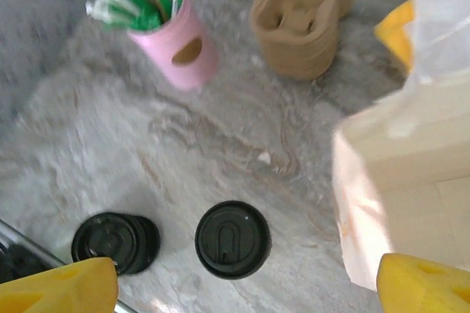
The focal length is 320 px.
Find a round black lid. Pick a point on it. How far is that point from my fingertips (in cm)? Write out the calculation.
Where the fingertips would meet: at (247, 271), depth ≈ 9.3 cm
Round black lid: at (232, 235), depth ≈ 36.0 cm
Forward = object depth - fingertip depth = 36.0 - 9.3 = 26.7 cm
Right of the fingertips ≈ -1.4 cm
Down from the fingertips ≈ 6.0 cm
Distance = sqrt(forward^2 + right^2 + down^2) = sqrt(26.7^2 + (-1.4)^2 + 6.0^2) = 27.4 cm
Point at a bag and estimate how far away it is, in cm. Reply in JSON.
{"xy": [422, 194], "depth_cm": 44.0}
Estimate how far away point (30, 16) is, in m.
0.67
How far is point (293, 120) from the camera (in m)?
0.52
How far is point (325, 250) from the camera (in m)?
0.45
